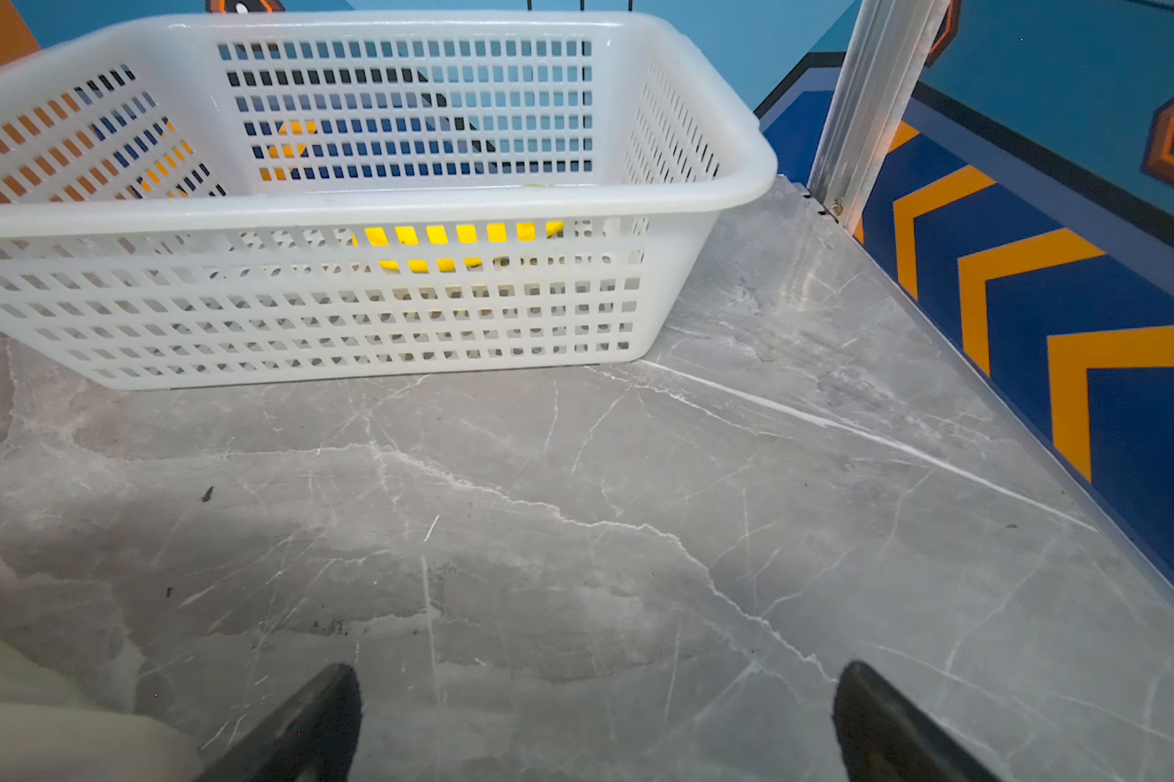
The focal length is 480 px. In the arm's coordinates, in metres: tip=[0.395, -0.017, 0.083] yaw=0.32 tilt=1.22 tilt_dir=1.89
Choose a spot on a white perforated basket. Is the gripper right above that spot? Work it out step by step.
White perforated basket: pixel (542, 131)
Going straight down, the gripper lands at: (588, 761)
Offset right in the picture ≈ -0.036 m
Offset up in the picture ≈ 0.359 m
Picture right, in the arm's axes = (cos(yaw), sin(yaw)) = (cos(0.32), sin(0.32)) = (0.949, 0.315)
Picture up, in the arm's axes = (-sin(yaw), cos(yaw)) = (-0.315, 0.949)
Move = offset right × picture right + offset up × picture up = -0.036 × (0.949, 0.315) + 0.359 × (-0.315, 0.949) = (-0.147, 0.329) m
Target = tip + move = (0.395, -0.017) + (-0.147, 0.329) = (0.248, 0.312) m
Distance to move = √((-0.147)² + 0.329²) = 0.360 m
Lined up (within 0.02 m)? 0.360 ≥ 0.02, so no
